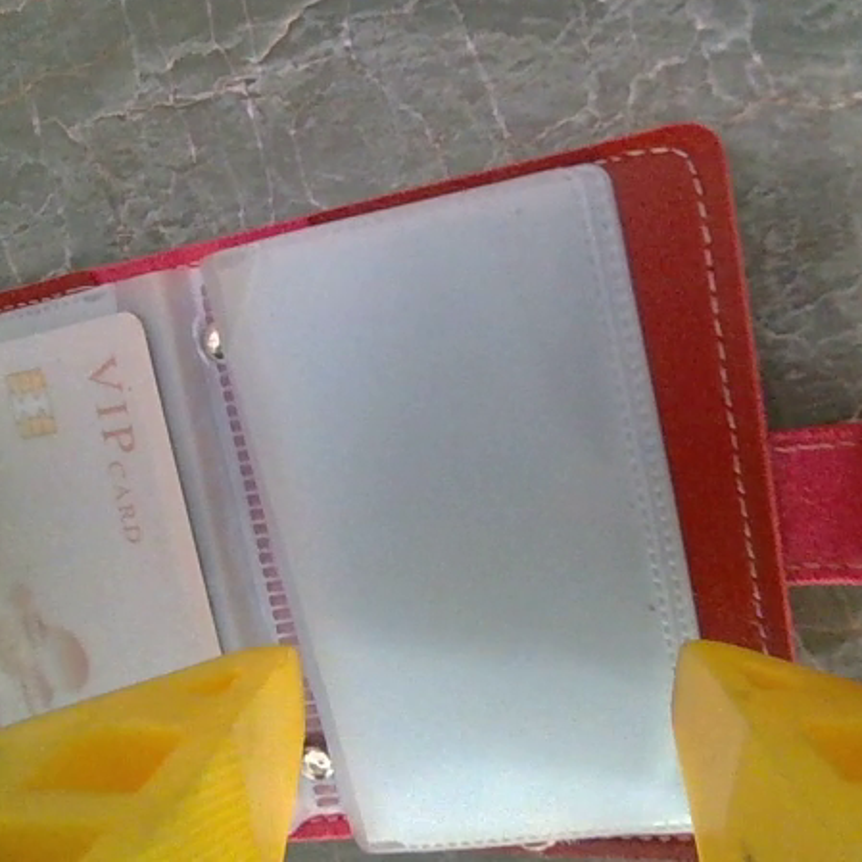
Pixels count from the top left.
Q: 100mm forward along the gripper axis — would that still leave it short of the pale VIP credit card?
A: no
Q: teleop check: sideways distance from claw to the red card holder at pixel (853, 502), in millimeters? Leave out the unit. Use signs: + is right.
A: 47
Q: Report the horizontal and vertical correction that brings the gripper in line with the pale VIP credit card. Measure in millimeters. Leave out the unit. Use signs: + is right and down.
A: [-77, -10]
